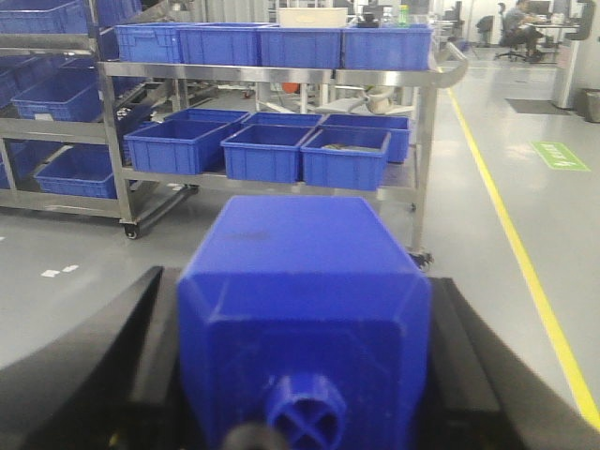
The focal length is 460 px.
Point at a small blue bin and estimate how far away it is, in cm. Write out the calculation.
Location: (263, 152)
Opposite edges: (225, 151), (299, 155)
Apparent span = √((299 − 225)² + (155 − 151)²) = 74 px
True span ≈ 32.0 cm
Depth = focal length × true span ÷ apparent span = 460 × 32.0 ÷ 74 = 198.9 cm
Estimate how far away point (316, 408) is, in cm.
7.6
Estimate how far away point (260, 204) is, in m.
0.13
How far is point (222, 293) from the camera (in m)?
0.08
